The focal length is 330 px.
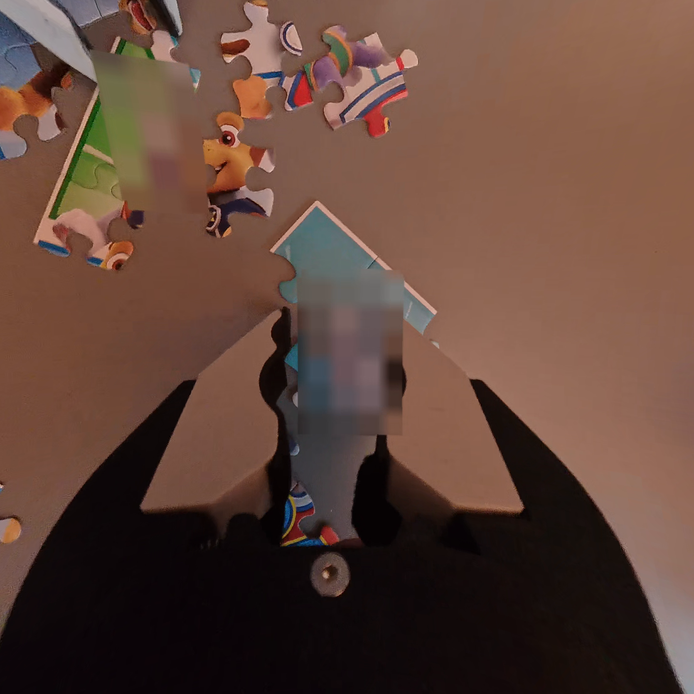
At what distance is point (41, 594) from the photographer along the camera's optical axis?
0.161 ft

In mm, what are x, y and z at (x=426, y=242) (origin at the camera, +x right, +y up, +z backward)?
(37, 50, -160)

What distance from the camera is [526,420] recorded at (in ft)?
0.546

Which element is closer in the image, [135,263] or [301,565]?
[301,565]

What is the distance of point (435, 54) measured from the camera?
0.518 ft

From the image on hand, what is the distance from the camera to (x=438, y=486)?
67 mm

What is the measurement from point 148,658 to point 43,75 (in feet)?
0.716

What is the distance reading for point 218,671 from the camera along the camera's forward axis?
41 mm

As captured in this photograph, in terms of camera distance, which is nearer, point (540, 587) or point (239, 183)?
point (540, 587)

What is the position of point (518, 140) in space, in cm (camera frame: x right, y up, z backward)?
(8.2, 10.0, -16.3)

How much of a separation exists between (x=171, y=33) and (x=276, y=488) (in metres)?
0.196

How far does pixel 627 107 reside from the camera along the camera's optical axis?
6.57 inches

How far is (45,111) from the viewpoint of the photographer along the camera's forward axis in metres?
0.142

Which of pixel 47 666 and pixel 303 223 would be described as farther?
pixel 303 223

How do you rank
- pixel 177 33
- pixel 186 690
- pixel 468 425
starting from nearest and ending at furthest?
pixel 186 690, pixel 468 425, pixel 177 33

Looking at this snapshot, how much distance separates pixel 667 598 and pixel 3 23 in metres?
0.409

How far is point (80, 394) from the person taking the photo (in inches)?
5.77

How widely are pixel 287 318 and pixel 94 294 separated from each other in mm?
94

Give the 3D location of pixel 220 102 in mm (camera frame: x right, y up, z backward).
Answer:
(-58, 112, -149)

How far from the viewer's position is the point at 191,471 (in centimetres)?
6.7

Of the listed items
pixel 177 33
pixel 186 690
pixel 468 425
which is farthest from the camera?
pixel 177 33

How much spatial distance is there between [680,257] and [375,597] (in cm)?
21.7

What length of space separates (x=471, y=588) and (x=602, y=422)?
0.161 metres
